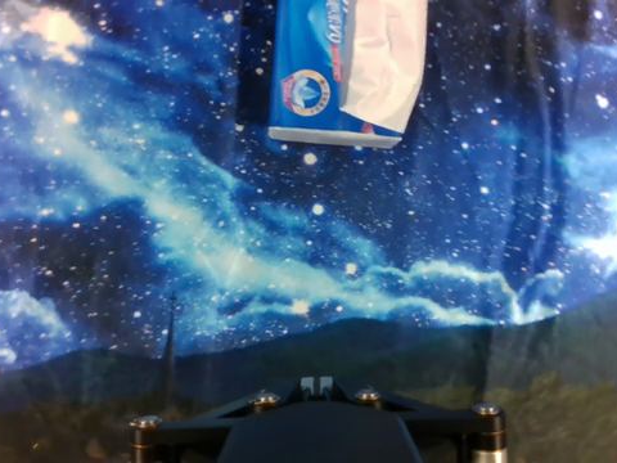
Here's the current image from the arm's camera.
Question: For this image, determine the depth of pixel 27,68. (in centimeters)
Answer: 42.2 cm

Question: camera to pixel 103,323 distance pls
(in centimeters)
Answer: 43.0 cm

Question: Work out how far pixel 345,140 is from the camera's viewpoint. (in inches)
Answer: 16.4 in

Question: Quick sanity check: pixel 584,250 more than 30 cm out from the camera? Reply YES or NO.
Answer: YES

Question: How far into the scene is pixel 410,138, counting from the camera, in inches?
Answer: 17.5 in

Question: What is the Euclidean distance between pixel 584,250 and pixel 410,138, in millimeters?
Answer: 166 mm

